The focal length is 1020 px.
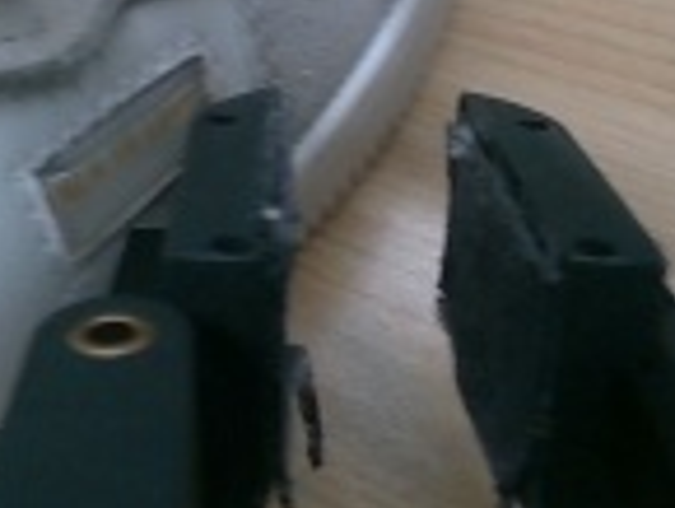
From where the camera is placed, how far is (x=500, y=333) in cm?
8.5

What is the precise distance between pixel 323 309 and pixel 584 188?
52 millimetres

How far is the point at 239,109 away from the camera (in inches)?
3.52

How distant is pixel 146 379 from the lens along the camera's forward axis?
0.212 feet

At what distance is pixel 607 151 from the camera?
13.5cm

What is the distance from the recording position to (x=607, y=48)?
14.2 cm

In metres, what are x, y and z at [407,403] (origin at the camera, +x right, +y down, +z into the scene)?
(0.008, 0.017, 0.122)

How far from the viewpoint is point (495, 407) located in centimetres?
8.7

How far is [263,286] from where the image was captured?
0.071m

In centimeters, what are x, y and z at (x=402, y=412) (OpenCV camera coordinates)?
(0.7, 1.8, 12.1)

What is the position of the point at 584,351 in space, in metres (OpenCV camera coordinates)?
(0.018, 0.007, 0.075)

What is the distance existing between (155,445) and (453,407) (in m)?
0.067

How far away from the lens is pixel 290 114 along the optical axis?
0.102 m

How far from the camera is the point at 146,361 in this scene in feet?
0.217

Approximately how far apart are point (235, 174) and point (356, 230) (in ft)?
0.172
